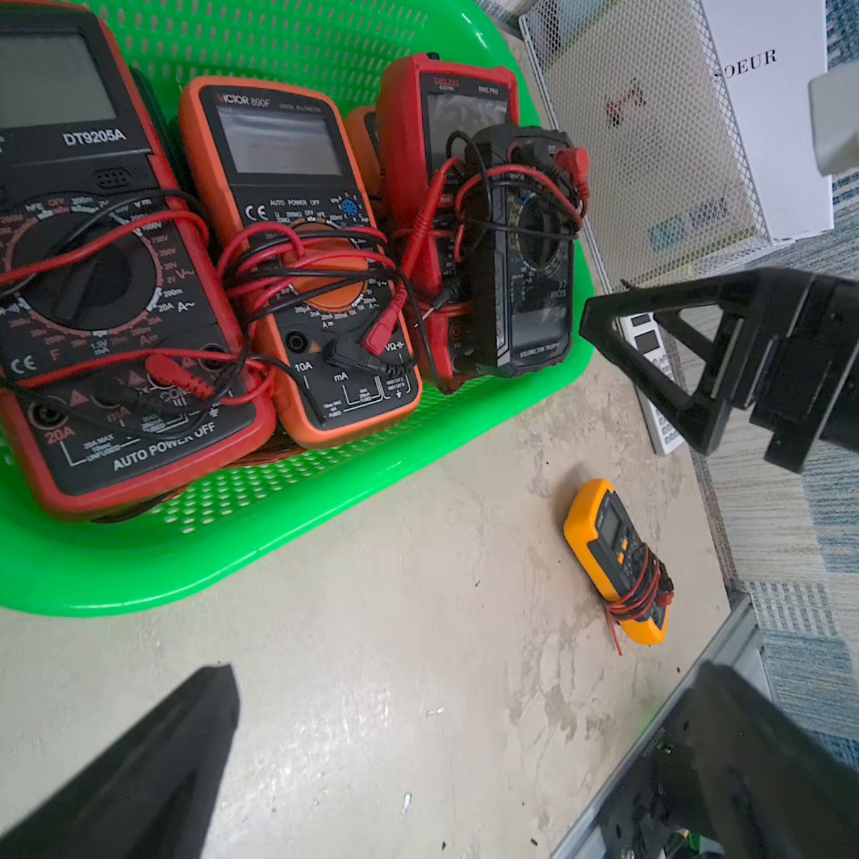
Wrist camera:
What planar nudge makes the fingers point straight at the orange multimeter at [311, 275]? Left 71mm and up 43mm
Robot, how far forward along the tool axis is the orange multimeter at [311, 275] from your fingertips? Approximately 161mm
